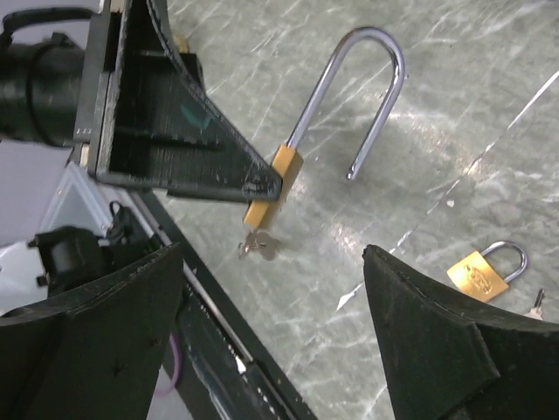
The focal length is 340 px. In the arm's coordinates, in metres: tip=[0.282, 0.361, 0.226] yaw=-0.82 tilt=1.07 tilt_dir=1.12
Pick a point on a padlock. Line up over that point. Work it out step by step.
Padlock: pixel (476, 279)
Spot straight below the gripper: (403, 243)
Error right in the picture ≈ 0.061 m
Error up in the picture ≈ -0.027 m
Picture right, in the arm's axes = (cos(yaw), sin(yaw)) = (cos(-0.82), sin(-0.82)) = (0.682, -0.731)
Picture up, in the arm's axes = (-sin(yaw), cos(yaw)) = (0.731, 0.682)
Move = error right × picture right + error up × picture up = 0.061 × (0.682, -0.731) + (-0.027) × (0.731, 0.682) = (0.022, -0.063) m
New position = tip + move = (0.282, 0.361) + (0.022, -0.063) = (0.304, 0.298) m
Distance to move = √(0.022² + (-0.063)²) = 0.067 m
Lined up to begin with (within 0.02 m)? 0.067 ≥ 0.02, so no
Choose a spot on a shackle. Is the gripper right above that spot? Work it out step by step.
Shackle: pixel (501, 244)
Spot straight below the gripper: (403, 243)
Error right in the picture ≈ 0.080 m
Error up in the picture ≈ 0.001 m
Picture right, in the arm's axes = (cos(yaw), sin(yaw)) = (cos(-0.82), sin(-0.82)) = (0.682, -0.731)
Picture up, in the arm's axes = (-sin(yaw), cos(yaw)) = (0.731, 0.682)
Move = error right × picture right + error up × picture up = 0.080 × (0.682, -0.731) + 0.001 × (0.731, 0.682) = (0.055, -0.058) m
New position = tip + move = (0.282, 0.361) + (0.055, -0.058) = (0.337, 0.303) m
Distance to move = √(0.055² + (-0.058)²) = 0.080 m
Lined up (within 0.02 m)? 0.080 ≥ 0.02, so no
